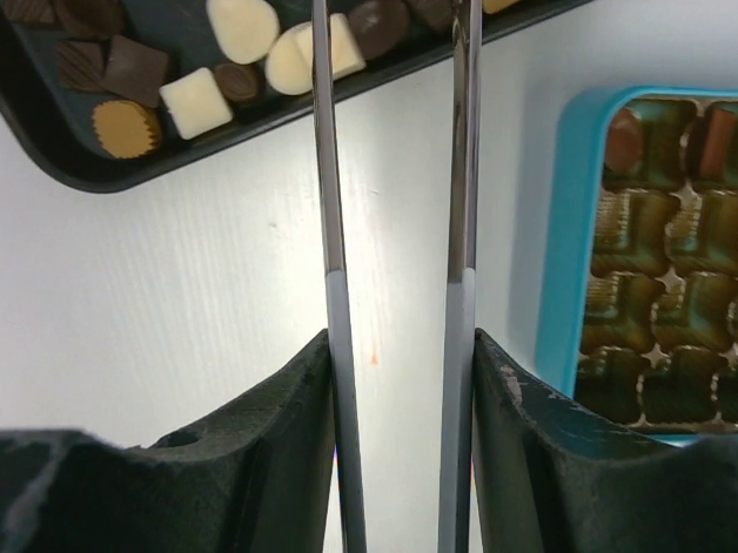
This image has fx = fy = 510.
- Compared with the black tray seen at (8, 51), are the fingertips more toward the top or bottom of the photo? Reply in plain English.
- The fingertips are closer to the bottom edge than the black tray seen at (8, 51).
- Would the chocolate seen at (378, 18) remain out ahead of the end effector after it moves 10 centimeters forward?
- yes
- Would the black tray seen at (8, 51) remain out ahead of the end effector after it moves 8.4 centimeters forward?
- yes
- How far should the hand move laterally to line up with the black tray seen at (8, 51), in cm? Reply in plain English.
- Relative to the jaws, the side-to-side position of the black tray seen at (8, 51) is 19.6 centimeters to the left.
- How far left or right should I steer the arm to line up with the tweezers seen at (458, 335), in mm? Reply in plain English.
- The side-to-side move that centers the gripper on the tweezers seen at (458, 335) is 13 millimeters to the right.
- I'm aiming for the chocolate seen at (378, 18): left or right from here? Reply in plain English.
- For alignment with the chocolate seen at (378, 18), the direction of travel is left.
